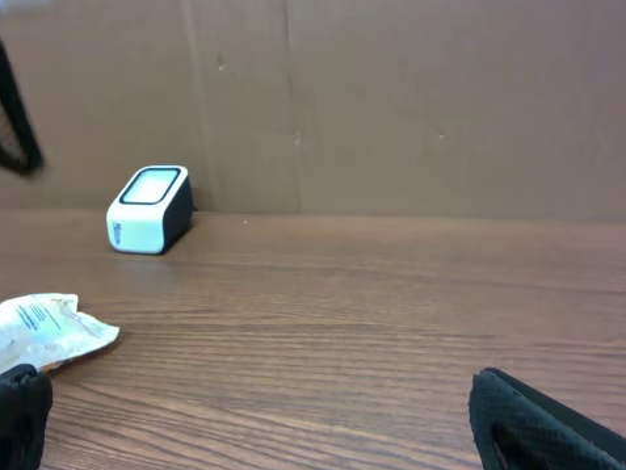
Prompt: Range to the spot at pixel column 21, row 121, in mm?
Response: approximately 228 mm

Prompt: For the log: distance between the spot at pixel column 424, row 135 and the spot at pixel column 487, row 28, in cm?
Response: approximately 14.0 cm

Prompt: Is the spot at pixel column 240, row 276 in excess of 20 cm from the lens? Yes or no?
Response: yes

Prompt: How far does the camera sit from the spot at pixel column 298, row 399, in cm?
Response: approximately 33.3 cm

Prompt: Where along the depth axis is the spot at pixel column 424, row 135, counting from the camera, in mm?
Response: approximately 584 mm

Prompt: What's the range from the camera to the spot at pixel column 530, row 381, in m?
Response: approximately 0.345 m

